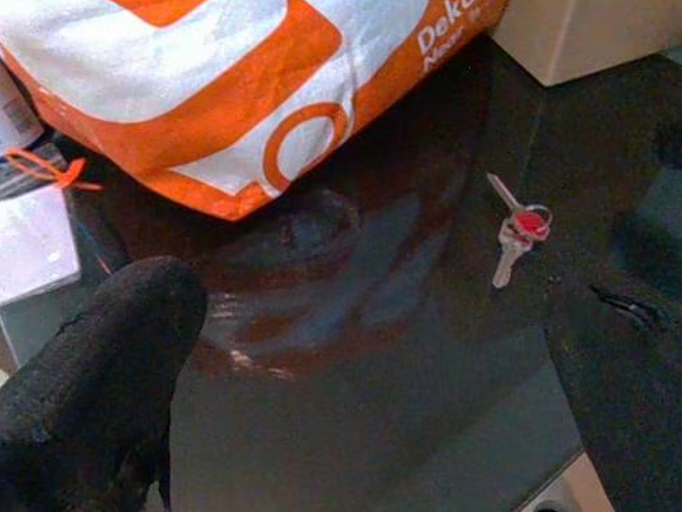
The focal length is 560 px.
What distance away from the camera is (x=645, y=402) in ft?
0.241

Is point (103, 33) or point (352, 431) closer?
point (103, 33)

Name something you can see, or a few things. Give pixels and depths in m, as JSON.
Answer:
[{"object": "keys", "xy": [515, 227], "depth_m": 0.315}]

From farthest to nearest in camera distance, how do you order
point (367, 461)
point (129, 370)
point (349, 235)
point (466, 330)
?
point (349, 235) → point (466, 330) → point (367, 461) → point (129, 370)

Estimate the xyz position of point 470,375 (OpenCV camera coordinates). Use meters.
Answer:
(0.066, 0.061, 0.283)

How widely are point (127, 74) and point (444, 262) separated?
19.3 centimetres

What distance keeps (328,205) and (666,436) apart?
28.3 centimetres

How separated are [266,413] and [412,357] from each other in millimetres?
80

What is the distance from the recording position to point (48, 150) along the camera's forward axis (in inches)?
15.13

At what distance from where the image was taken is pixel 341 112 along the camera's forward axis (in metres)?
0.316

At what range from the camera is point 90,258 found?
0.332m

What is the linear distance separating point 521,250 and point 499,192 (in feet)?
0.146

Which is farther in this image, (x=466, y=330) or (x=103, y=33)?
(x=466, y=330)

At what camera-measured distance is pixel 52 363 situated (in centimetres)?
6.4

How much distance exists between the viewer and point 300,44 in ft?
0.886

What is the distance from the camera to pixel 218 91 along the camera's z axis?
265mm

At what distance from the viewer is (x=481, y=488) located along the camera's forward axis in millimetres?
255

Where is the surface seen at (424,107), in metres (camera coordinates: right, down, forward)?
(0.058, -0.103, 0.383)
